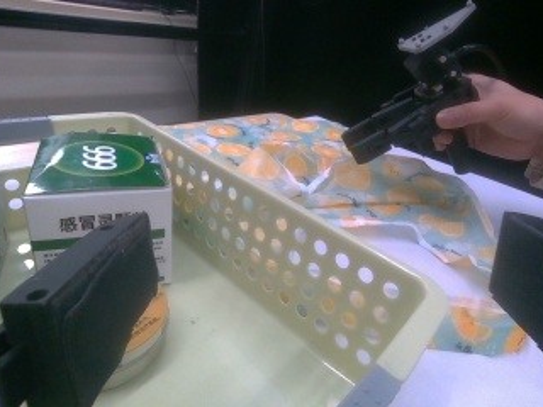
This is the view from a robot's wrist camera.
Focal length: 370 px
### Work out how much farther the basket at pixel column 335, row 280 lies from the camera than the spot at pixel column 391, row 373 does. (Unit: centimetres) Tell me briefly.
Estimated 8.3 centimetres.

### Depth of the green box at pixel column 97, row 204 from the viewer (centimetres)? Tell me briefly.
Looks like 21.1 centimetres.

### Checking: how far is the spot at pixel column 34, row 92 from the basket at pixel column 335, row 280 (centimetres)? Tell me briefly.
Just about 164.8 centimetres.

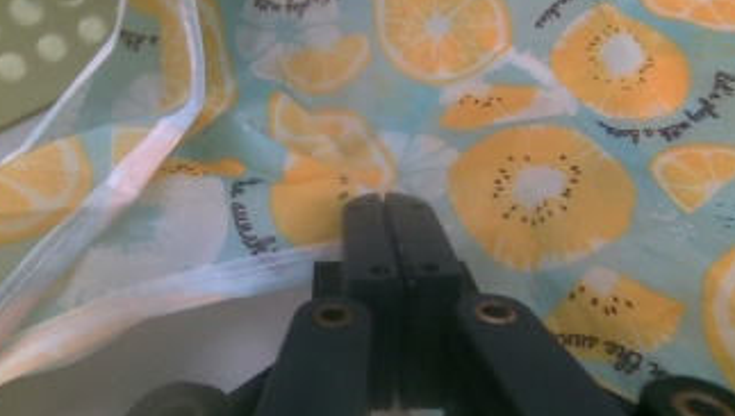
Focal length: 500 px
### Work out how much farther the spot at pixel column 312, row 7 lies from the camera than the spot at pixel column 69, row 164 does. (Unit: centimetres) Tell me briefly.
Estimated 4.9 centimetres.

### Depth of the pale strap at pixel column 121, row 176 from the viewer (centimetres)? Tell me briefly.
Looks like 11.5 centimetres.

### Checking: how far is the pale strap at pixel column 121, row 176 from the spot at pixel column 490, row 298 (centimetres)? Tell me briefly.
Just about 9.0 centimetres.

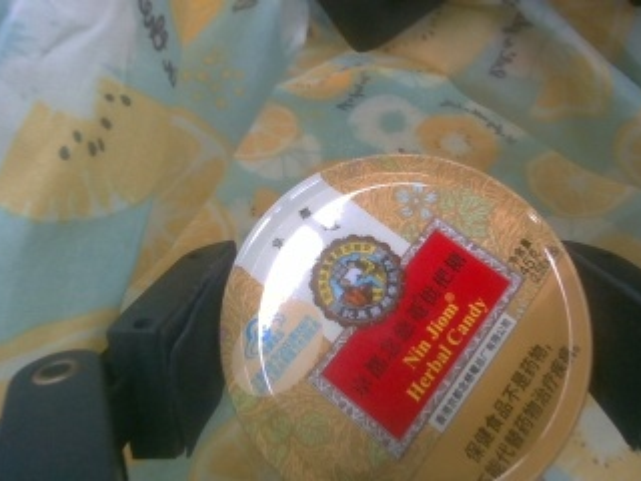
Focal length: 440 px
### Work out how much farther the spot at pixel column 389, row 145 lies from the camera than the spot at pixel column 583, row 377 does. (Unit: centimetres) Tell me briefly.
Estimated 14.8 centimetres.

### Depth of the spot at pixel column 511, row 315 from the viewer (centimetres)? Tell me briefly.
Looks like 6.5 centimetres.

### Checking: how far is the spot at pixel column 493, row 381 from the round gold candy tin at pixel column 407, row 323 (centimetres)? Tell me briefly.
Just about 1.6 centimetres.

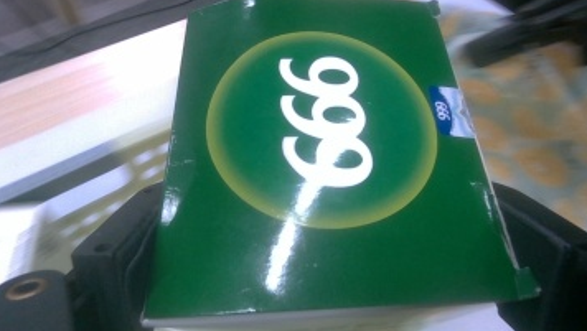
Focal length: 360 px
### Depth of the green box at pixel column 319, row 168 from the viewer (centimetres)? Tell me briefly.
Looks like 7.0 centimetres.

### Checking: how far is the green box at pixel column 319, row 168 from the spot at pixel column 455, row 264 (centimetres)? Tell me briefly.
Just about 3.0 centimetres.

